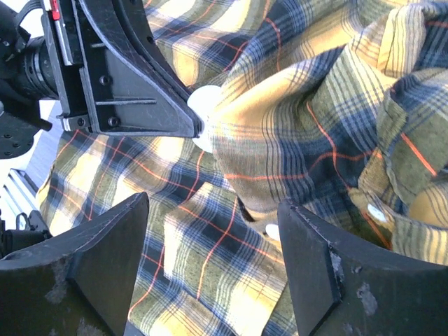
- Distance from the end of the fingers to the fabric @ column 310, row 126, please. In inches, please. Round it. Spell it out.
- four inches
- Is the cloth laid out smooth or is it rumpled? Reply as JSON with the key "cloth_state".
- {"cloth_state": "rumpled"}
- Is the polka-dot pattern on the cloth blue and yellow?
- It's plaid, not polka-dot.
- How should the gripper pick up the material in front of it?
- Pinch a raised fold gently and lift slowly so the material doesn't snag or slip.
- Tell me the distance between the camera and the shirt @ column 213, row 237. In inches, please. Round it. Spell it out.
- twelve inches
